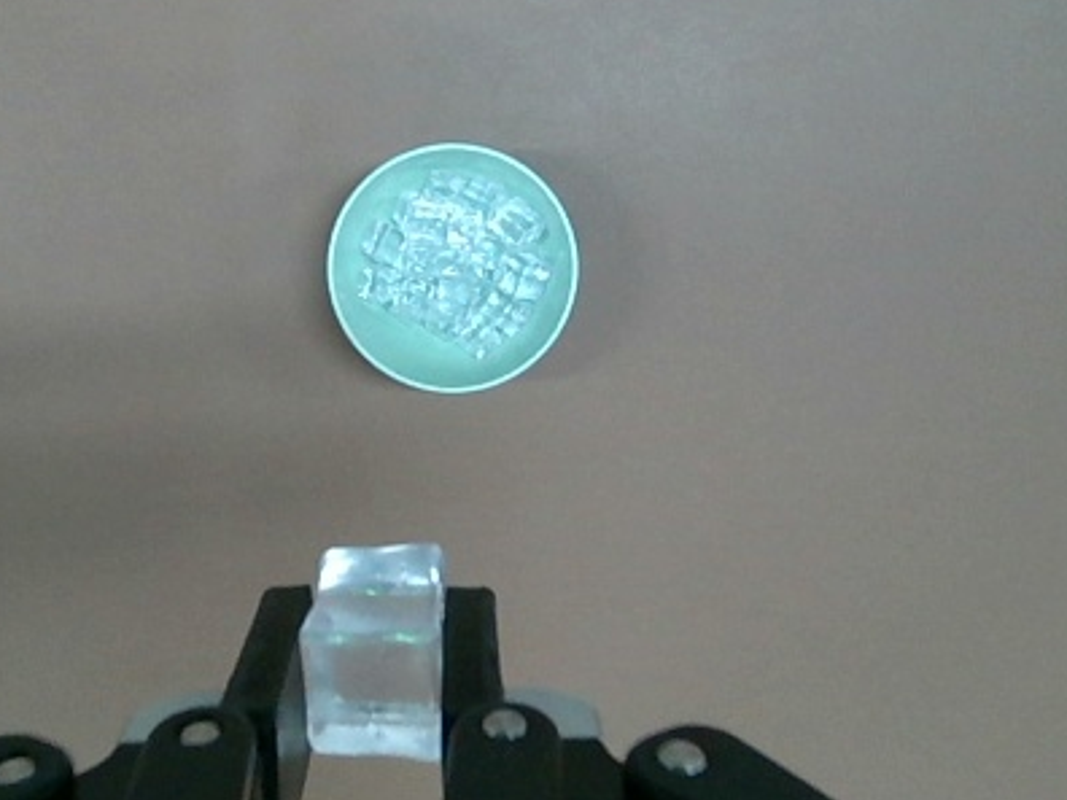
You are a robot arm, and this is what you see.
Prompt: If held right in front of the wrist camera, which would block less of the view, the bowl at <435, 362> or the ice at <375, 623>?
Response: the ice

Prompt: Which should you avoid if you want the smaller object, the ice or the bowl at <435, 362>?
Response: the bowl

